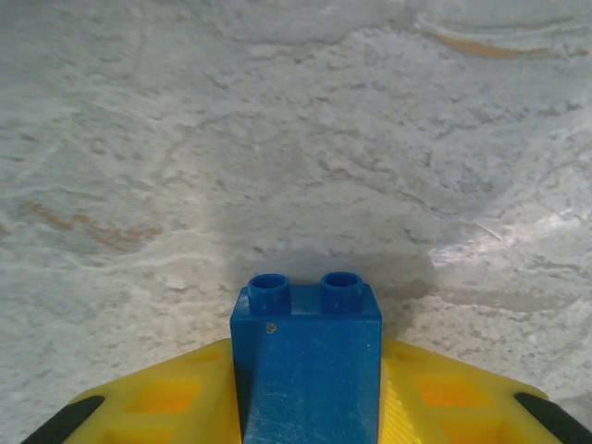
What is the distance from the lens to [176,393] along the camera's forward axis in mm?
71

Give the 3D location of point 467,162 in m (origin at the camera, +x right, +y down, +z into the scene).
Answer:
(0.038, -0.014, 0.081)

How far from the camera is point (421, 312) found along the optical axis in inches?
3.59

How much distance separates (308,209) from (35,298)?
0.076 metres

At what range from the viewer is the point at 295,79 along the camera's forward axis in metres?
0.078

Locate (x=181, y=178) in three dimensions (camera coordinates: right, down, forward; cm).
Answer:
(-2.8, -1.0, 8.5)

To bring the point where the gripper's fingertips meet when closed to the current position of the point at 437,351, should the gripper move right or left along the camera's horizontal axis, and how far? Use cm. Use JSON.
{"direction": "right", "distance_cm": 3.4}

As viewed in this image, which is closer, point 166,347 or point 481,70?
point 481,70

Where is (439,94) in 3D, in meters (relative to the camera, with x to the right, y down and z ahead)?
(0.030, -0.028, 0.078)

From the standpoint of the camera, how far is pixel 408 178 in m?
0.083

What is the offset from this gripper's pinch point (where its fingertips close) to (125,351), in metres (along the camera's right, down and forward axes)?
(-0.049, 0.000, 0.005)

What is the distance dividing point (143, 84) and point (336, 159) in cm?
4.6

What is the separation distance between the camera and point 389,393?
7.2 cm

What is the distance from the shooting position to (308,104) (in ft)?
0.261

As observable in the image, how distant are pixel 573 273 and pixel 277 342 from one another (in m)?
0.073

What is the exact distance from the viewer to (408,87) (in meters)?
0.078

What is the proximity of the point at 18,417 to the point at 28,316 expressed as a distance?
3.4 cm

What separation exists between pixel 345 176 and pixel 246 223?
2.6 cm

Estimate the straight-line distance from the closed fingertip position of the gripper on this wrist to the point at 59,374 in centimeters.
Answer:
7.0

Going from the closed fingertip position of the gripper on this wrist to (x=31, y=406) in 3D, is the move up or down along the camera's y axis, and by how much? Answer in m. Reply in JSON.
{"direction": "down", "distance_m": 0.018}

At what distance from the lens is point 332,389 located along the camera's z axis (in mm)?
79

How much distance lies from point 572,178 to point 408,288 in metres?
0.044

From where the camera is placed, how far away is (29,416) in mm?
104
